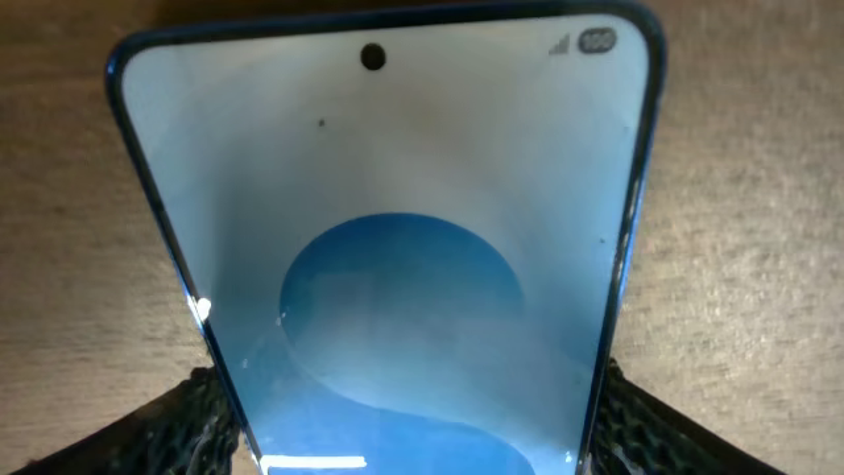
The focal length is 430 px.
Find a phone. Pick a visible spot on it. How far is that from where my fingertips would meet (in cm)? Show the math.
Where the fingertips would meet: pixel (418, 390), depth ≈ 9.5 cm
Phone: pixel (391, 156), depth ≈ 6.0 cm
Ahead = object depth - fingertip depth = 6.0 - 9.5 = -3.5 cm
Right of the fingertips ≈ -0.4 cm
Down from the fingertips ≈ -4.5 cm
Total distance = sqrt(ahead^2 + right^2 + down^2) = sqrt((-3.5)^2 + (-0.4)^2 + (-4.5)^2) = 5.7 cm
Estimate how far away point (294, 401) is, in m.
0.082
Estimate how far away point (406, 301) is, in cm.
7.1
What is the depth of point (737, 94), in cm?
6.6
